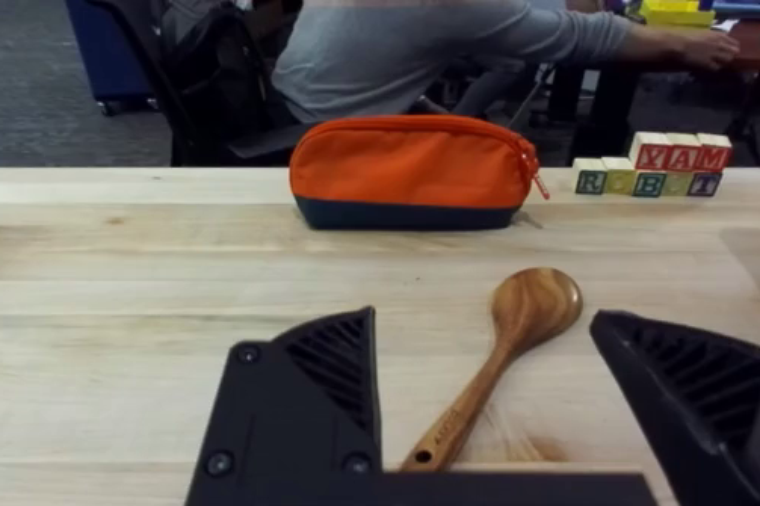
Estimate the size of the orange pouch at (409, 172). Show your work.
Actual size ≈ 23.6 cm
Edges: (290, 172), (537, 172)
Size in the image = 537 - 290 = 247 px
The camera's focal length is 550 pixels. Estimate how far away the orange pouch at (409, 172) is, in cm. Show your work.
Depth = focal length · actual size / size in the image = 550 · 23.6 / 247 = 52.6 cm
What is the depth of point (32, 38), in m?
4.082
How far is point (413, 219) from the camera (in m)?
0.536
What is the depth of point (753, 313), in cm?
44.5
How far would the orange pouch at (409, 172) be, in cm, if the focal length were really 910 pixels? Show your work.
Depth = focal length · actual size / size in the image = 910 · 23.6 / 247 = 86.9 cm
